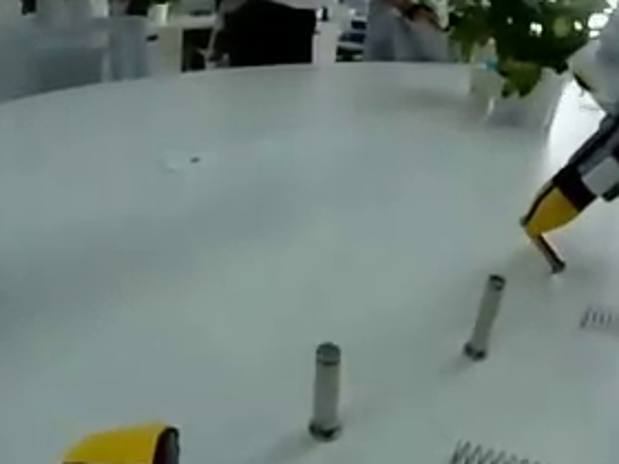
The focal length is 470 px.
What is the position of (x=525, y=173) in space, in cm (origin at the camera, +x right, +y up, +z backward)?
(29.4, 8.2, -59.2)

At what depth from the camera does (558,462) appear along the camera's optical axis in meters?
0.201

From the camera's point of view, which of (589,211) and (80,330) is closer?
(80,330)

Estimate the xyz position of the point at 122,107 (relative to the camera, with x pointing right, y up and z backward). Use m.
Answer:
(-0.361, 0.224, -0.811)

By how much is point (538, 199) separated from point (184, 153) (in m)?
0.434

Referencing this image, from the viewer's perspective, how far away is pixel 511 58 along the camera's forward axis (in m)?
0.761

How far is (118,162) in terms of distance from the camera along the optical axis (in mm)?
561

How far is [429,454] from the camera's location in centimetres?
21.5

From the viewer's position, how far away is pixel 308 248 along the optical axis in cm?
39.7

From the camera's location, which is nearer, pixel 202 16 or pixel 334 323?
pixel 334 323

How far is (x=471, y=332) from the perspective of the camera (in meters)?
0.279

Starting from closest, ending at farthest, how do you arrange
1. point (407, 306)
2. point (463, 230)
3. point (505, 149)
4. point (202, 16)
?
point (407, 306) < point (463, 230) < point (505, 149) < point (202, 16)

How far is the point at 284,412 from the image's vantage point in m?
0.243

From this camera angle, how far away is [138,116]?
754mm

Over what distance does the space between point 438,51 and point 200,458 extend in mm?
1588

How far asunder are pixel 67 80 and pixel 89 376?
37.61 inches

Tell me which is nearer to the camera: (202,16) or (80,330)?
(80,330)

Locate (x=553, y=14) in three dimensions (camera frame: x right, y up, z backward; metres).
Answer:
(0.424, 0.405, -0.701)

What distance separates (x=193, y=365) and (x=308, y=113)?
59.7 cm

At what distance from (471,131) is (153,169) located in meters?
0.536

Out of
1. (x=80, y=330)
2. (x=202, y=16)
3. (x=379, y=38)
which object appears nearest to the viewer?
(x=80, y=330)

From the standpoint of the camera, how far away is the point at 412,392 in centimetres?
25.5

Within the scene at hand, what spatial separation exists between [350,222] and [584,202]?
215mm
